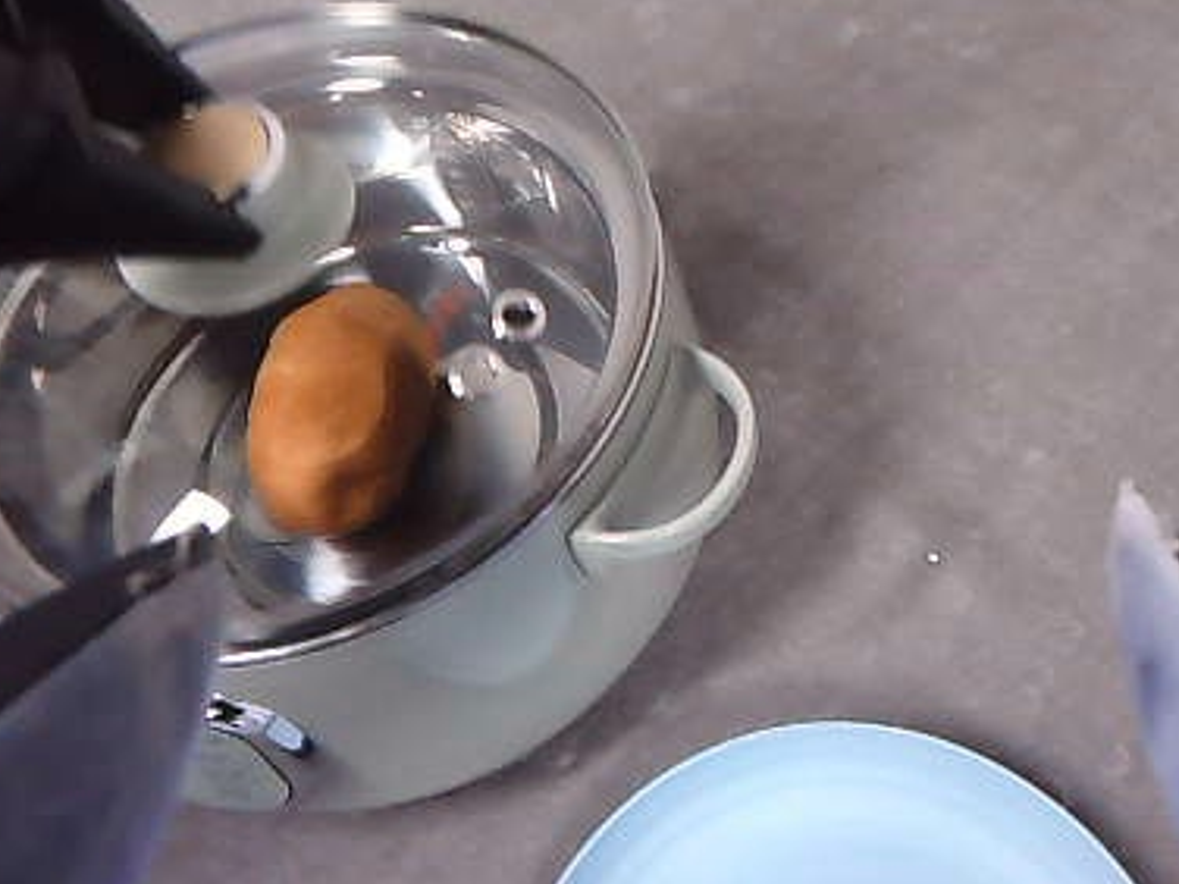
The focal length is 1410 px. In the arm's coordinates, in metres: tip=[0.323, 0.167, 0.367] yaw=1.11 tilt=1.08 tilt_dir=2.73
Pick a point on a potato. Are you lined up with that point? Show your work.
Potato: pixel (340, 409)
Going straight down, the gripper lands: below the image
Error right in the image ≈ -0.129 m
Error up in the image ≈ 0.199 m
Image right, in the arm's axes = (cos(yaw), sin(yaw)) = (cos(1.11), sin(1.11)) = (0.445, 0.896)
Image up, in the arm's axes = (-sin(yaw), cos(yaw)) = (-0.896, 0.445)
Move = error right * image right + error up * image up = -0.129 * (0.445, 0.896) + 0.199 * (-0.896, 0.445) = (-0.236, -0.027) m
Target = tip + move = (0.323, 0.167) + (-0.236, -0.027) = (0.087, 0.140) m
Length of the move = sqrt((-0.236)^2 + (-0.027)^2) = 0.238 m
Lined up (within 0.02 m)? 0.238 >= 0.02, so no
